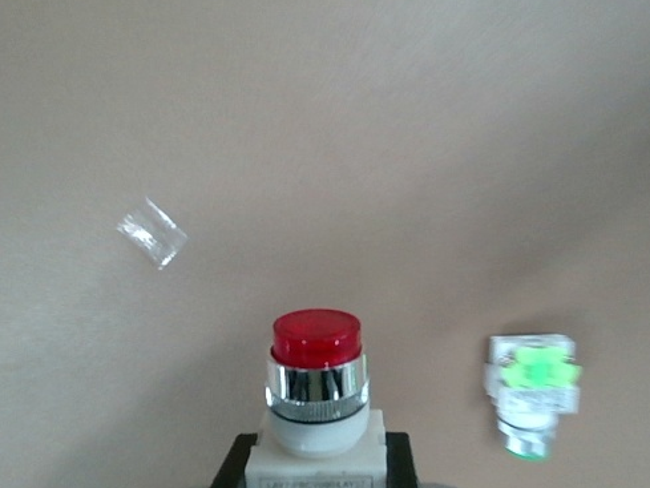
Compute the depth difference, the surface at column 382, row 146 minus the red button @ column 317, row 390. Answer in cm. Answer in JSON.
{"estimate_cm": 12.0}
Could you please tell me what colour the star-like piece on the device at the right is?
It is bright green.
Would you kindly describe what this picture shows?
A push-button or indicator light with a red cap is held at the bottom of the view above a plain brownish surface, with a small piece of clear plastic on the left and a similar white device with a bright green piece on it at the right.
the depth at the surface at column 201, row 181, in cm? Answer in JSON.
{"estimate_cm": 25.3}
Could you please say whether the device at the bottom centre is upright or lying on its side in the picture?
It appears upright, with its cap pointing towards the top of the picture.
